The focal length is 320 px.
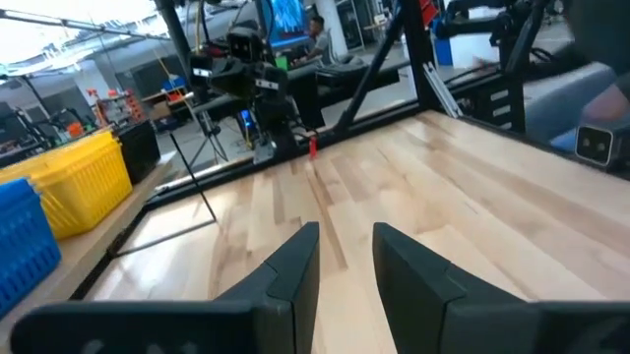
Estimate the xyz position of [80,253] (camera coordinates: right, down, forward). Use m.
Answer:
(-0.208, 0.064, 0.277)

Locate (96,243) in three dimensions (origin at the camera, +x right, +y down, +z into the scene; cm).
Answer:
(-20.4, 5.9, 29.1)

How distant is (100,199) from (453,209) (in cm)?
37.6

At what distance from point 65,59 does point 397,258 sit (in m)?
4.29

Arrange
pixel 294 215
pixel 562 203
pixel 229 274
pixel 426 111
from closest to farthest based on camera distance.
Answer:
pixel 562 203 < pixel 229 274 < pixel 294 215 < pixel 426 111

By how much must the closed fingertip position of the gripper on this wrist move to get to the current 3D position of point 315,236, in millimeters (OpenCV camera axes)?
(-11, -3, -17)

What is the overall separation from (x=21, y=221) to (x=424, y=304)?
291 mm

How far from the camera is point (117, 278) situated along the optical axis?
43.3 cm

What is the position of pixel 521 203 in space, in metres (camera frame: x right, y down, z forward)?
(0.202, 0.023, 0.313)

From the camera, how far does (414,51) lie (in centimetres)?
70.9

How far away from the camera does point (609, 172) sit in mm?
316

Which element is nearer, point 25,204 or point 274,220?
point 25,204

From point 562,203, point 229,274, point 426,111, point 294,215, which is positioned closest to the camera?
point 562,203

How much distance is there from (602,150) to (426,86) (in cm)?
38.6

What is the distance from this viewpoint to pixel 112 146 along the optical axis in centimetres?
38.0

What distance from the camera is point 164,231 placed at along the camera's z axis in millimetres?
507

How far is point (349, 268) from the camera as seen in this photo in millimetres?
315

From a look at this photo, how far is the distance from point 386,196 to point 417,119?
231 millimetres

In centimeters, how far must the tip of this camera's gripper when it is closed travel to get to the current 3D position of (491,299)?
5.6

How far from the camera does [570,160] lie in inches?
13.53

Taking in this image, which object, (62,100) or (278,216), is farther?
(62,100)

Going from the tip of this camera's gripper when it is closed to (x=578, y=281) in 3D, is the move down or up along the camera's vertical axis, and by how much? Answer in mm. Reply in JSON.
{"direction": "down", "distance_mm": 56}

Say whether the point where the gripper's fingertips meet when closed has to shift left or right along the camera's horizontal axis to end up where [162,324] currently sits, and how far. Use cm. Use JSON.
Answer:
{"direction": "left", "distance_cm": 2.8}

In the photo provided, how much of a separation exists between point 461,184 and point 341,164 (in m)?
0.19

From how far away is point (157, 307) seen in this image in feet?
0.12

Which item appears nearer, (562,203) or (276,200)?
(562,203)

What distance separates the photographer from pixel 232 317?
0.04 meters
